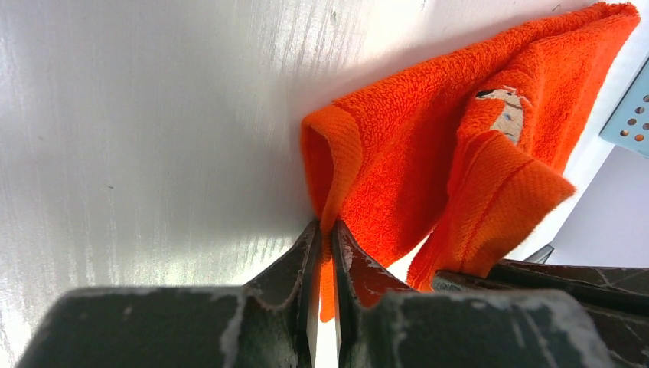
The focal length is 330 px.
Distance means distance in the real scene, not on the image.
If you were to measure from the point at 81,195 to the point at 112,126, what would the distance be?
0.020m

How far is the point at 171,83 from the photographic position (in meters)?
0.084

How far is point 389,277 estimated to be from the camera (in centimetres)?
8.4

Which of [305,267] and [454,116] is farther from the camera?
[454,116]

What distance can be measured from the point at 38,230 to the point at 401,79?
0.398 feet

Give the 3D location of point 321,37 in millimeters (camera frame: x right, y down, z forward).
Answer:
(-3, -47, 105)

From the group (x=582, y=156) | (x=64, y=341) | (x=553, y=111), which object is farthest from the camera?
(x=582, y=156)

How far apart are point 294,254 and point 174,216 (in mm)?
40

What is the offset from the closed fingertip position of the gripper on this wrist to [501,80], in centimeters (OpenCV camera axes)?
(8.1, -6.6, 0.1)

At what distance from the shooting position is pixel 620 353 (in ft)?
0.269

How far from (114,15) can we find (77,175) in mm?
39

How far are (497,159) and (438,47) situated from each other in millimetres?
59

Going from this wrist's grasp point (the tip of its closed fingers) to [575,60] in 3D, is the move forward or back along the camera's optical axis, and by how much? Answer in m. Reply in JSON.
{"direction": "forward", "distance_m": 0.037}

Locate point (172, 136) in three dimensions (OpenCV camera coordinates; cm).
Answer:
(-4.3, -1.3, 9.1)

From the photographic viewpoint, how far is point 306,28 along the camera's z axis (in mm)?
100

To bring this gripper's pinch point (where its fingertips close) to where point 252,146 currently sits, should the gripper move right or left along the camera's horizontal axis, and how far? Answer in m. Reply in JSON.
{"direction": "left", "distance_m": 0.023}

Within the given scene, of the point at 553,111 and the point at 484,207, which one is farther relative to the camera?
the point at 553,111

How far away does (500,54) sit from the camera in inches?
6.07

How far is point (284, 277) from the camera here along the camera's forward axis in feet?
0.269

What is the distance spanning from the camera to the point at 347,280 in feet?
0.264

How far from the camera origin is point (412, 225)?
18.0cm

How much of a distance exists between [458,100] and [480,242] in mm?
65

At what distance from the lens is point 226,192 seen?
0.111 m

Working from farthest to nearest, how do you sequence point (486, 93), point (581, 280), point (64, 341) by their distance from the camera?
point (486, 93), point (581, 280), point (64, 341)

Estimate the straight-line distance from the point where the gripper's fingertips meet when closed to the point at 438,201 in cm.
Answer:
7.0

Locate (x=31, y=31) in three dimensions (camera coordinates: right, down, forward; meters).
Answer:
(-0.058, -0.030, 0.064)

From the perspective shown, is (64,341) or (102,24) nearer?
(64,341)
